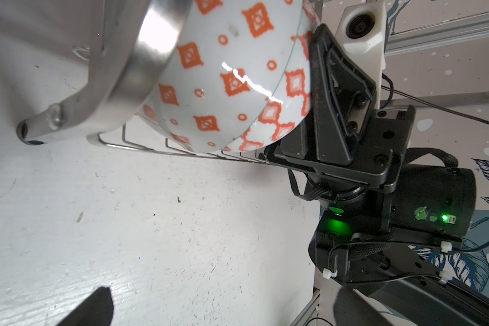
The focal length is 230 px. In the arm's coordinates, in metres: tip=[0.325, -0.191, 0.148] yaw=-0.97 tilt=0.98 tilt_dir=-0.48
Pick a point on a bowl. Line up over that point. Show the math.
Bowl: pixel (229, 98)
Where the gripper would land: (78, 229)
Gap right in the image ≈ 0.009 m
Gap up in the image ≈ 0.077 m
Image right, in the arm's axes = (cos(yaw), sin(yaw)) = (cos(-0.97), sin(-0.97)) = (0.565, -0.825)
Image up, in the arm's axes = (-sin(yaw), cos(yaw)) = (0.825, 0.565)
Move = gap right · image right + gap up · image up = 0.009 · (0.565, -0.825) + 0.077 · (0.825, 0.565) = (0.069, 0.036) m
Target = tip + move = (0.325, -0.191) + (0.069, 0.036) = (0.394, -0.155) m
Distance to move = √(0.069² + 0.036²) = 0.078 m
Lined up before the move (within 0.02 m)? 0.078 ≥ 0.02, so no
